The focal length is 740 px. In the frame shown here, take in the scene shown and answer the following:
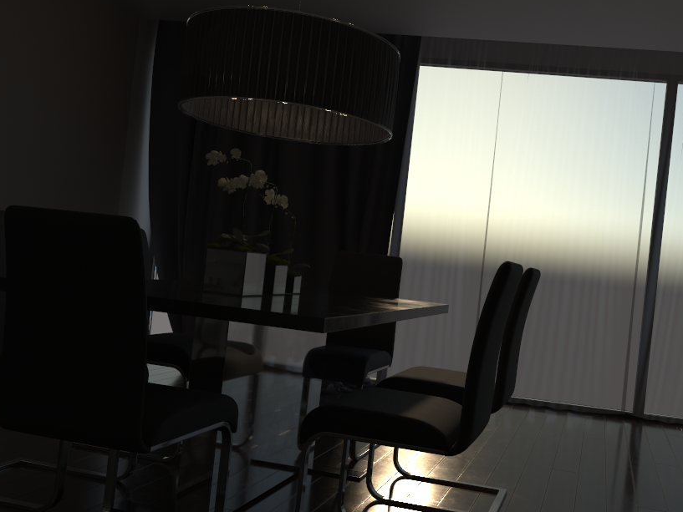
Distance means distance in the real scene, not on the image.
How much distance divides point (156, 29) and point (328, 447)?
12.1 feet

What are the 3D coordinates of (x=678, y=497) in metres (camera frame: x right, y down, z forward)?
(1.53, 1.10, 3.18)

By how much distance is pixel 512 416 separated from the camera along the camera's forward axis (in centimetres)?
478

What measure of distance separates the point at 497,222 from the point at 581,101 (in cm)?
108

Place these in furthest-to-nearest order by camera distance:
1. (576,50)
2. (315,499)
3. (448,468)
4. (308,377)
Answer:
(576,50)
(448,468)
(308,377)
(315,499)

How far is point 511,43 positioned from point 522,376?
2.45 m

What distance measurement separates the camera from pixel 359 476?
122 inches

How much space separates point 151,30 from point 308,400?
3699 mm

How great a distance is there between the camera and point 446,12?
14.7 feet

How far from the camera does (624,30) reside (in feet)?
14.2

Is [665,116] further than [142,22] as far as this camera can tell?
No

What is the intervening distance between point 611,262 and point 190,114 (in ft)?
10.9

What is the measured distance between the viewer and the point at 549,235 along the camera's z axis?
5.22 metres

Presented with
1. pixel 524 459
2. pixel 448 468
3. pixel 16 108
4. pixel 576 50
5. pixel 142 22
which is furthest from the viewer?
pixel 142 22

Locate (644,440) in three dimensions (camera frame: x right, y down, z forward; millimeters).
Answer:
(1871, 1146, 4349)

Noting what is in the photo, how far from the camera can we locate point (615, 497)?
3.11m

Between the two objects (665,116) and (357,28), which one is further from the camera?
(665,116)

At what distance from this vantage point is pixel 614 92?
202 inches

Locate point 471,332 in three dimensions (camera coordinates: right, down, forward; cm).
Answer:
(95, 56, 532)

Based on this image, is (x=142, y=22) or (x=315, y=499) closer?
(x=315, y=499)

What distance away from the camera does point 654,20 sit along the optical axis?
4.10m

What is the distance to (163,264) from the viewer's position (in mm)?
5813

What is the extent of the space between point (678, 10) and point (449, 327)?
8.58ft
